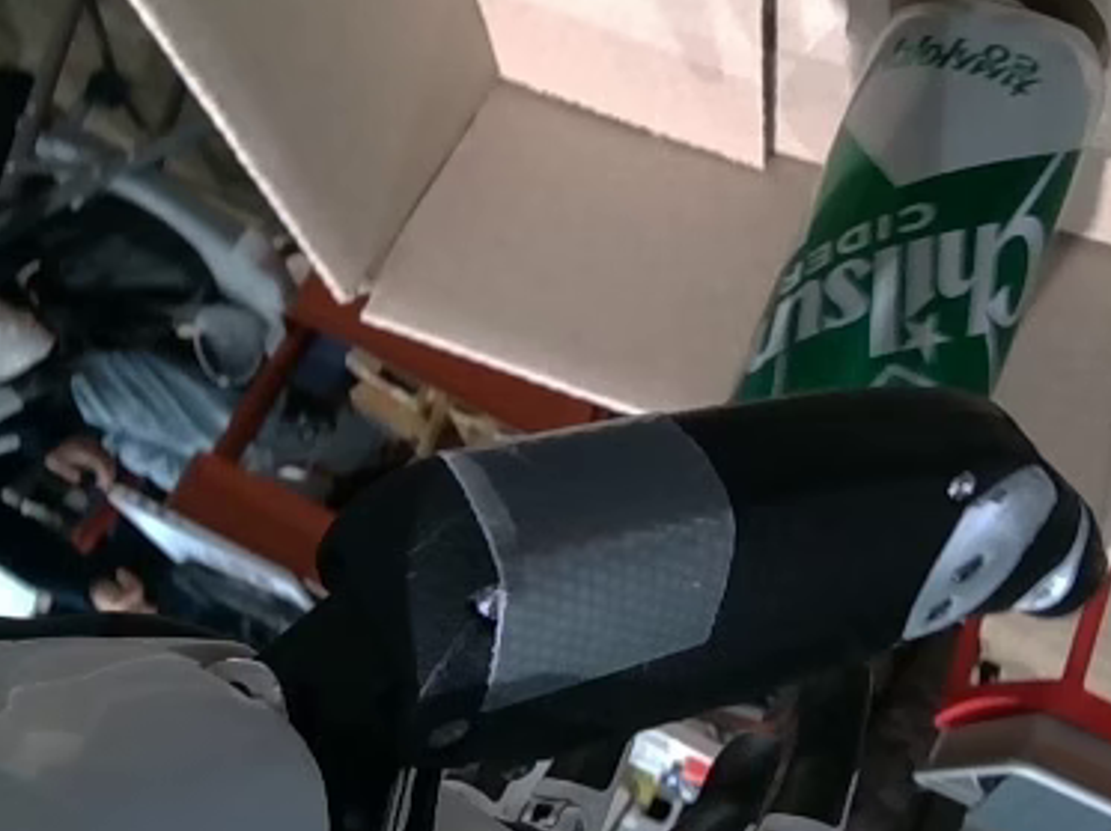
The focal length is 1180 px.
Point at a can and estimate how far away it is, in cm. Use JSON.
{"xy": [948, 174], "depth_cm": 21.5}
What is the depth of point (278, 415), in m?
1.561
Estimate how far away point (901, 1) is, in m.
0.265
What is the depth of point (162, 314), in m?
1.711
